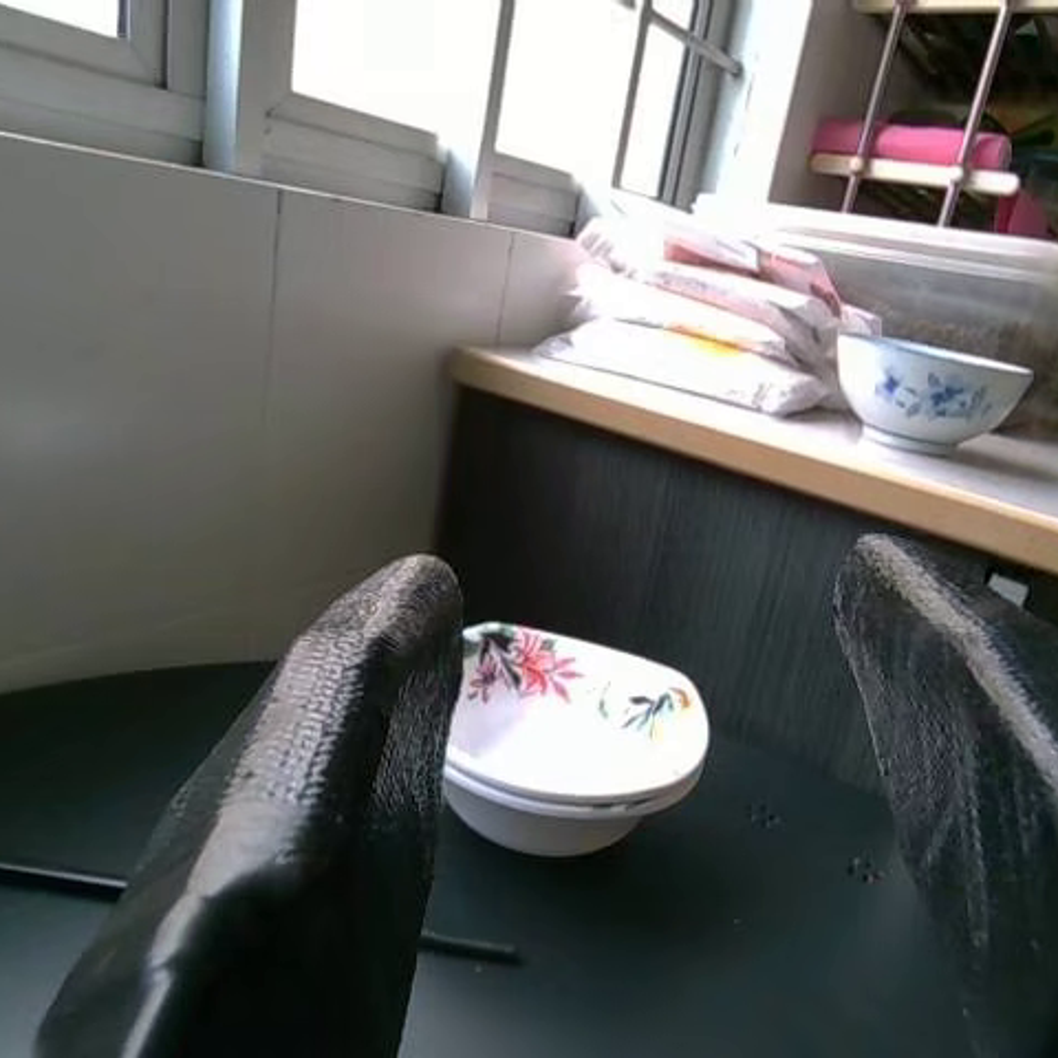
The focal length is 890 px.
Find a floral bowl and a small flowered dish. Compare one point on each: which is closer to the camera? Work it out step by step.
Floral bowl: pixel (920, 397), depth ≈ 52.5 cm
Small flowered dish: pixel (571, 721), depth ≈ 45.2 cm
Compare the depths: 45.2 < 52.5
Answer: small flowered dish
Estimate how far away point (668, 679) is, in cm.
44.7
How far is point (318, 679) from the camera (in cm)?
6.9
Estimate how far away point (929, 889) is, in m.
0.081
